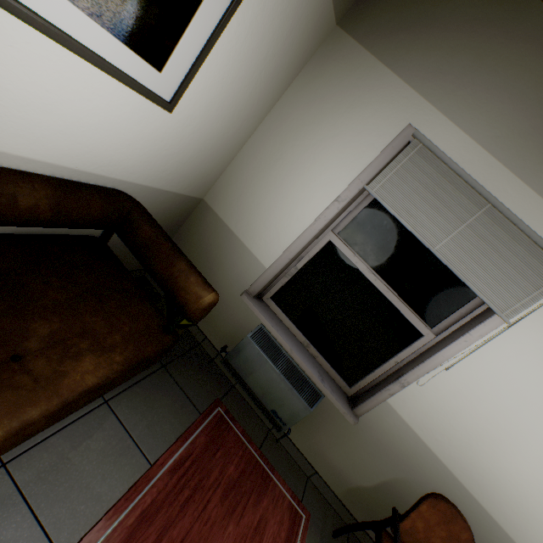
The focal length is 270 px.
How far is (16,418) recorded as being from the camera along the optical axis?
0.92 metres

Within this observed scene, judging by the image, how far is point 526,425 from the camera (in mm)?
1789

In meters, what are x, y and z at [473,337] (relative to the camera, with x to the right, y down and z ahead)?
(1.35, 0.44, 1.82)

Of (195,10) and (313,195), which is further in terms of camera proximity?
(313,195)

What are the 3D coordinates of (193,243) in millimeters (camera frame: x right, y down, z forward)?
(-717, -255, 2506)

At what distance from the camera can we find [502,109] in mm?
1647

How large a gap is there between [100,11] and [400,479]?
3225 mm

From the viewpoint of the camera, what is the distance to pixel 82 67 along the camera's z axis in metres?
1.07

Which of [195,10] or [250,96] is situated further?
[250,96]

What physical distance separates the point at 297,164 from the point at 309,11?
2.87 feet

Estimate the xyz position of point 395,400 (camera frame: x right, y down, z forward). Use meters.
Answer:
(0.94, 0.98, 2.05)

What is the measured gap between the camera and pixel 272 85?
1918 mm

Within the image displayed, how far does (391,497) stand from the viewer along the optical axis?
215cm

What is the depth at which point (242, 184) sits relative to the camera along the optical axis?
2.28 meters

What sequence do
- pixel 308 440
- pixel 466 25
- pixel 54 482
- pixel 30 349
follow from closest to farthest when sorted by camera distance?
pixel 30 349, pixel 54 482, pixel 466 25, pixel 308 440

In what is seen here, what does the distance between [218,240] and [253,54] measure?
52.8 inches

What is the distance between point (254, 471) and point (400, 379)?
4.00 ft

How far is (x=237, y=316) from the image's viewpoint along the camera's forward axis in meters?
2.44

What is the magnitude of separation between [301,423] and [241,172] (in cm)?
220

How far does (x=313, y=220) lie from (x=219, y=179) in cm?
90

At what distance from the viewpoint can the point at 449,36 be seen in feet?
5.56

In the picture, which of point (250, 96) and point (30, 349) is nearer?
point (30, 349)

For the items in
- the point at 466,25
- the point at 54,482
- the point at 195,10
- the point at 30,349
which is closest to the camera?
the point at 30,349
